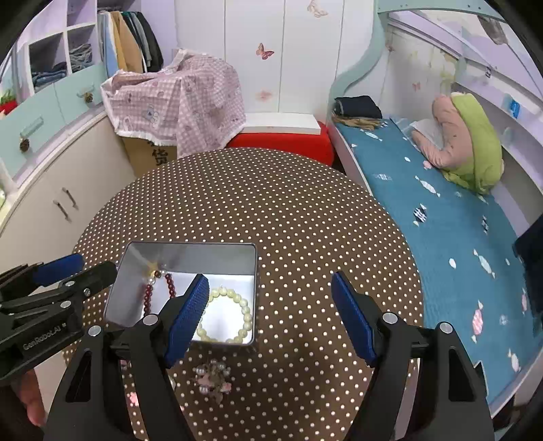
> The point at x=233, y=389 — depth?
16.0 centimeters
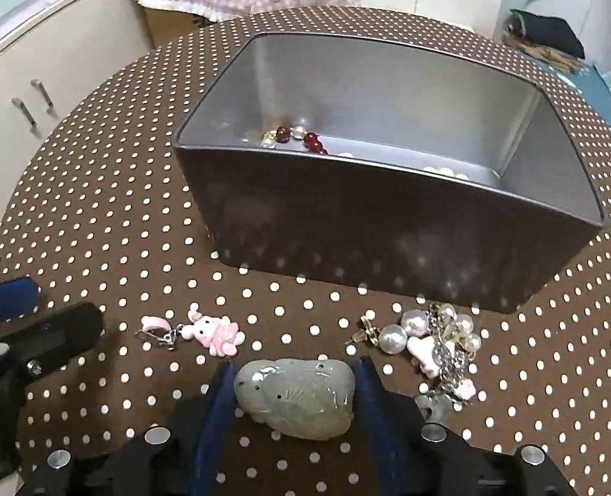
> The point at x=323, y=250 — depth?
12.7 centimeters
